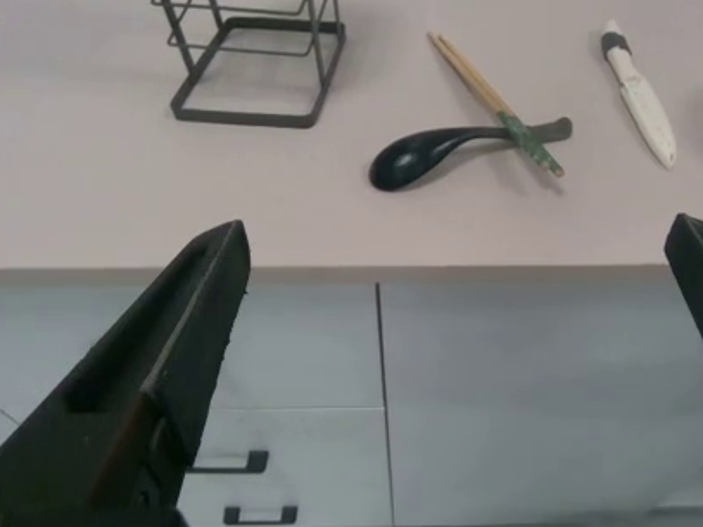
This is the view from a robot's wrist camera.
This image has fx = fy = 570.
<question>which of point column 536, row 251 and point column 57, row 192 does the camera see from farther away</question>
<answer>point column 57, row 192</answer>
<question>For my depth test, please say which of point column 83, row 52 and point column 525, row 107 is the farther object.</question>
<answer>point column 83, row 52</answer>
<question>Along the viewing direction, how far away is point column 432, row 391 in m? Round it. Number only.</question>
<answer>0.53</answer>
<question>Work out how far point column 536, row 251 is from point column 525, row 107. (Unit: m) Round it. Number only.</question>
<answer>0.16</answer>
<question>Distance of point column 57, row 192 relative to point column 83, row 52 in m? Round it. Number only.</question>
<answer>0.20</answer>
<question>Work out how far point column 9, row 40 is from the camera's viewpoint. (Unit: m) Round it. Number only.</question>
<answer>0.59</answer>
